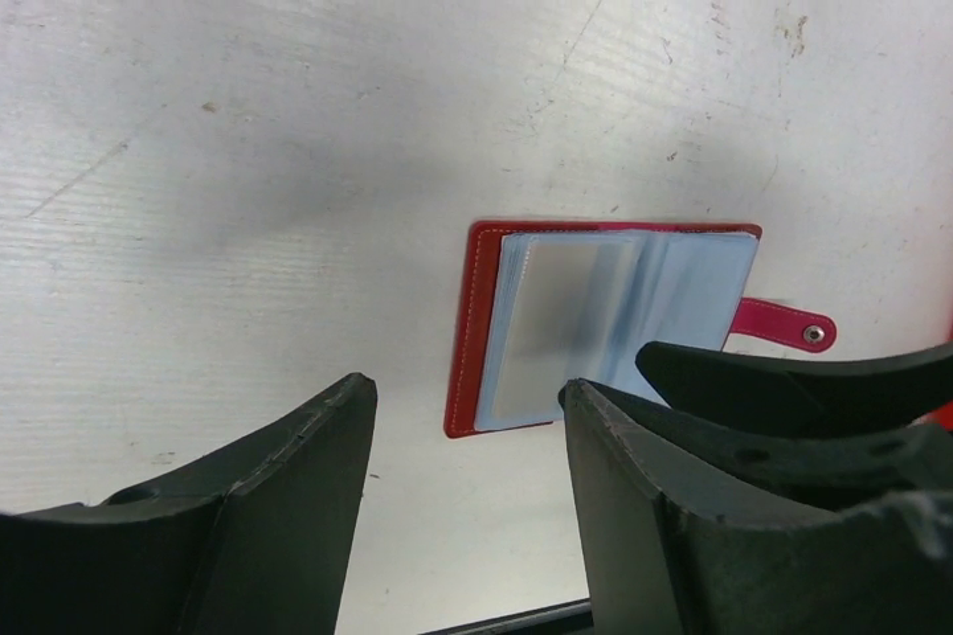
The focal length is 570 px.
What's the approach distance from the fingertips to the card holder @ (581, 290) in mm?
92 mm
